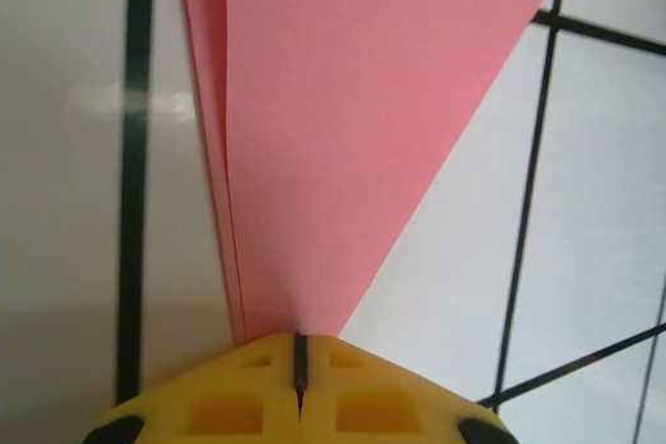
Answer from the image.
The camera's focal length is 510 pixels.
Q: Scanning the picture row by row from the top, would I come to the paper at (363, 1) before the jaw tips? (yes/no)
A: Yes
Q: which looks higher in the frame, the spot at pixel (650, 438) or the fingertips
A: The fingertips
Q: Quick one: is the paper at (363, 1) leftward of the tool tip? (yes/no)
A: No
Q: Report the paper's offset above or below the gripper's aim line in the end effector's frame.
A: 6.0 cm up
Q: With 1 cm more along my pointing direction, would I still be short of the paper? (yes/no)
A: Yes
